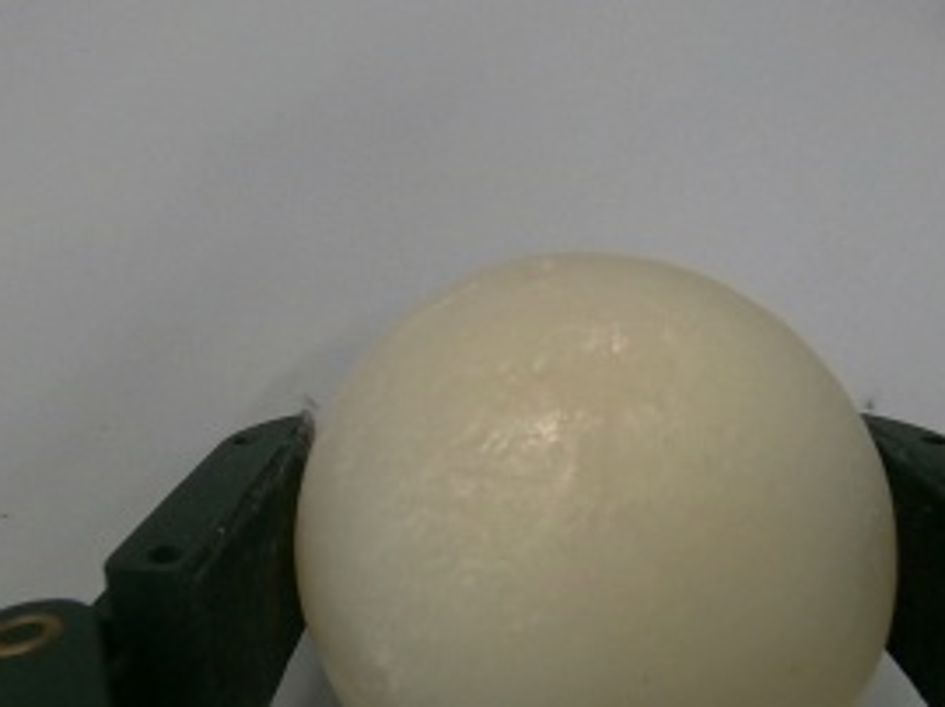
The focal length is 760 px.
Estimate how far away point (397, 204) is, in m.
0.14
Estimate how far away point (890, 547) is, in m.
0.08
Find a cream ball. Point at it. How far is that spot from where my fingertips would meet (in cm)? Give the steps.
Where the fingertips would meet: at (562, 470), depth ~ 11.4 cm
Cream ball: at (596, 516), depth ~ 7.1 cm
Forward = object depth - fingertip depth = 7.1 - 11.4 = -4.3 cm
Right of the fingertips ~ 0.0 cm
Down from the fingertips ~ 0.1 cm
Straight-line distance = sqrt(forward**2 + right**2 + down**2) = sqrt((-4.3)**2 + 0.0**2 + 0.1**2) = 4.3 cm
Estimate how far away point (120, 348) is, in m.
0.12
